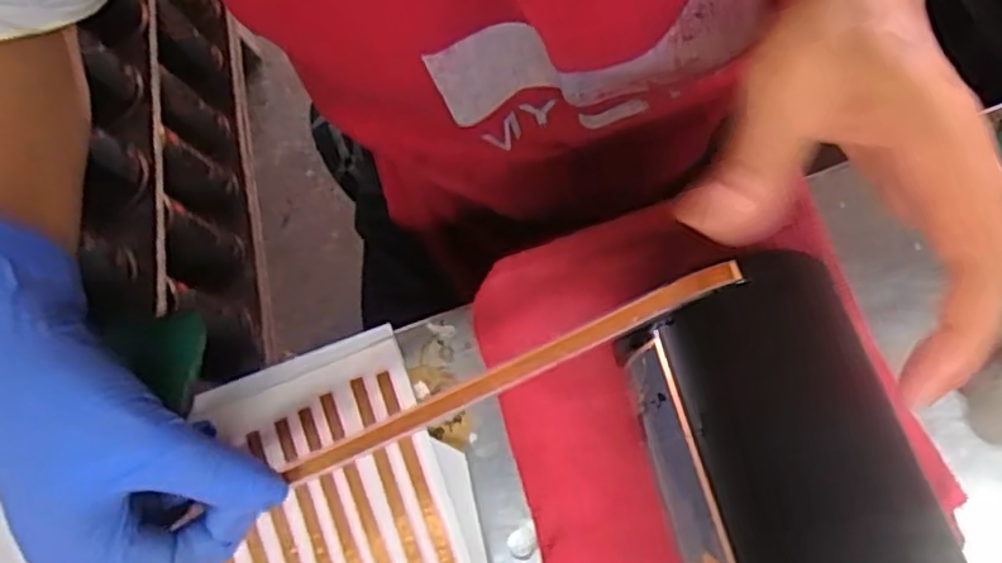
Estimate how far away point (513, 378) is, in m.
0.254
